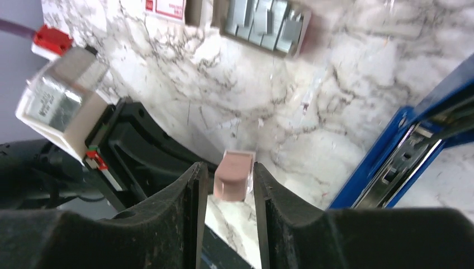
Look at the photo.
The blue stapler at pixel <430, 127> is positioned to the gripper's right.
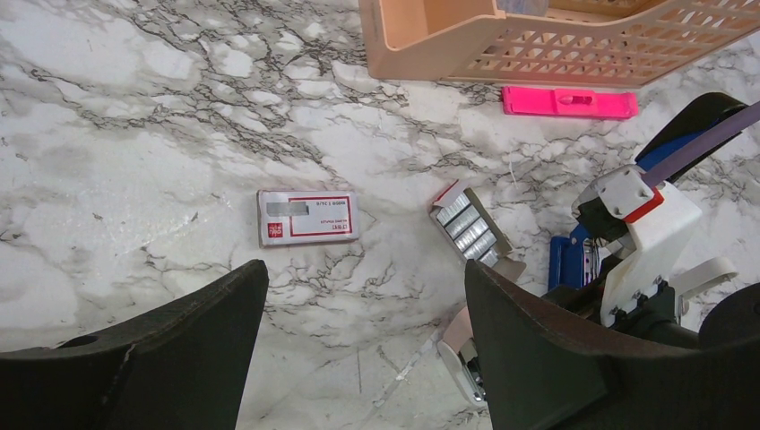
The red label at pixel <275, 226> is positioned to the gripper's left.
